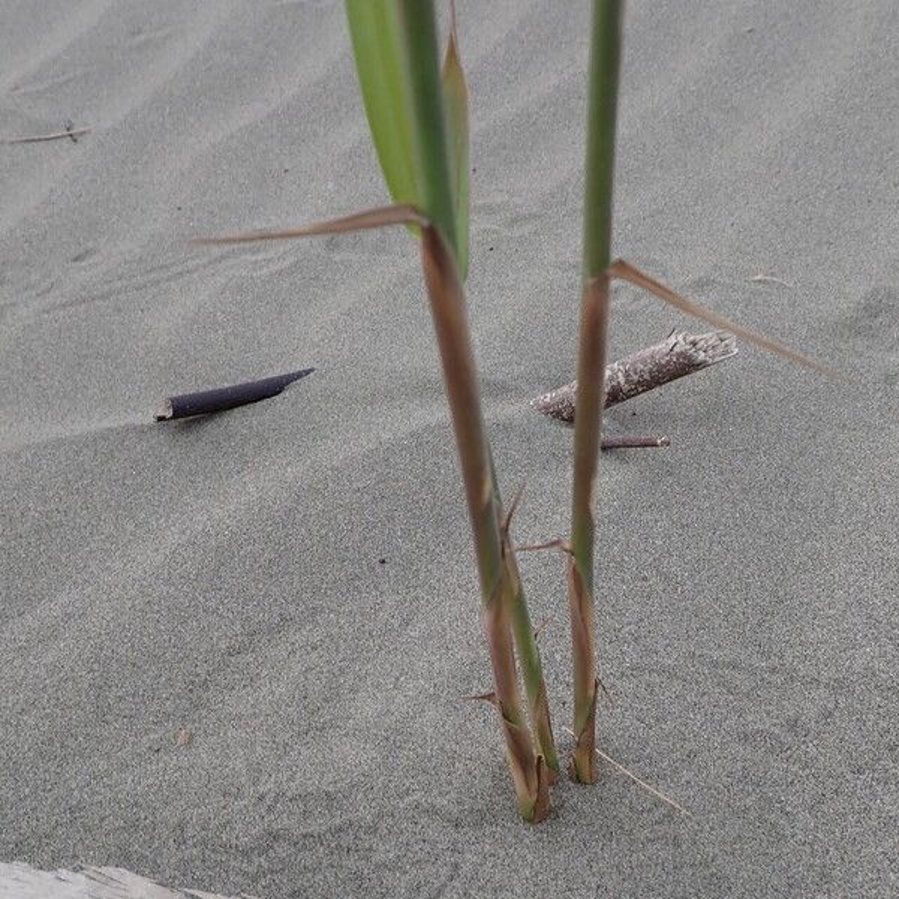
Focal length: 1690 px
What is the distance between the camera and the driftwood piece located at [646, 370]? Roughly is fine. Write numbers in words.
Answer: ninety-five centimetres
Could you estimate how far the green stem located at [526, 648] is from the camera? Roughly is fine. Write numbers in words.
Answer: sixty-three centimetres
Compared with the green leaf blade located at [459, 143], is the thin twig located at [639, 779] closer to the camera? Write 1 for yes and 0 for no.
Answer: 0
